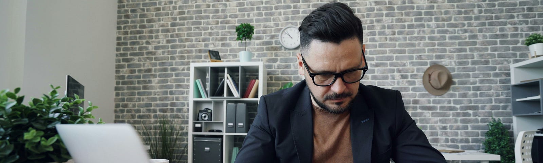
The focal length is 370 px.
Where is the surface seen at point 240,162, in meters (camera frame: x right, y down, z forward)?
(-0.11, 0.28, 1.27)

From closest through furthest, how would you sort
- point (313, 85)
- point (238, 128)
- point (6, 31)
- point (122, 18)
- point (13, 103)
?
point (13, 103) → point (313, 85) → point (6, 31) → point (238, 128) → point (122, 18)

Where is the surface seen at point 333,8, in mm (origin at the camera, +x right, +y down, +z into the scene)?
(218, -253, 1284)

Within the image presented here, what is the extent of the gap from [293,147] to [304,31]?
424mm

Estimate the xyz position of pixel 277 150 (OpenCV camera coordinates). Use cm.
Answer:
(2, 26, 135)

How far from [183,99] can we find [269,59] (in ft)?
3.95

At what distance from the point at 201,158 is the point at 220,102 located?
737 millimetres

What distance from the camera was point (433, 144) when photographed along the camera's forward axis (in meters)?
4.28

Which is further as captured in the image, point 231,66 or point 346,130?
point 231,66

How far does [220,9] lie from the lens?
187 inches

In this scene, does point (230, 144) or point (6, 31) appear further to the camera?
point (230, 144)

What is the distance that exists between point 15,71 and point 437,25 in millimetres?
4427

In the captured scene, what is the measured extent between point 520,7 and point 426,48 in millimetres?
1154

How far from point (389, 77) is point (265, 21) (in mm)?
1666

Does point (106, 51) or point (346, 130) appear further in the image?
point (106, 51)

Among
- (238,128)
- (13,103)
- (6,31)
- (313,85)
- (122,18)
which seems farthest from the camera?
(122,18)

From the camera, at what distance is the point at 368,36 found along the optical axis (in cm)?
450

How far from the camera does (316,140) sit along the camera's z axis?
1.42m

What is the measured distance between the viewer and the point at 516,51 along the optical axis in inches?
167

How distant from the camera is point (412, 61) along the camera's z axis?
4.39m

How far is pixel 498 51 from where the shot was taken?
4.28 metres

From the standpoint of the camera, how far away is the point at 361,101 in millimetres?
1402

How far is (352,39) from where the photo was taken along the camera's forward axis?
1.23 m
